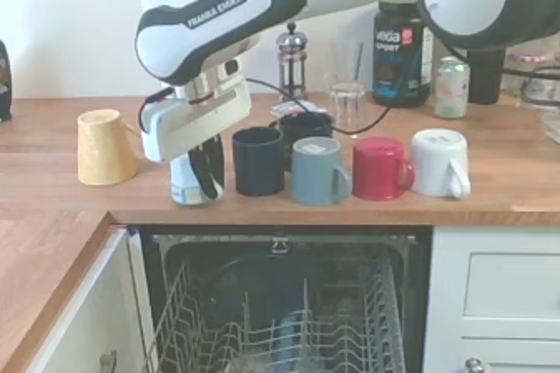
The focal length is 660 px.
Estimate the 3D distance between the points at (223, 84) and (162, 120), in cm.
12.0
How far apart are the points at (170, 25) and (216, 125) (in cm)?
26.0
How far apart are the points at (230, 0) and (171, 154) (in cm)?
29.6
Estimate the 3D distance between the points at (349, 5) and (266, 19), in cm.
8.8
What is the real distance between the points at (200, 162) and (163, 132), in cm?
9.7
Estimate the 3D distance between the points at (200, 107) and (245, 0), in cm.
29.5
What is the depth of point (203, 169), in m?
1.010
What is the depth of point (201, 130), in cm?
98.4
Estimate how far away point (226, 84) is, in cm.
99.1
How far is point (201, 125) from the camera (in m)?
0.982
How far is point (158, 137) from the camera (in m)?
0.927
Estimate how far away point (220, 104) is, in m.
1.003
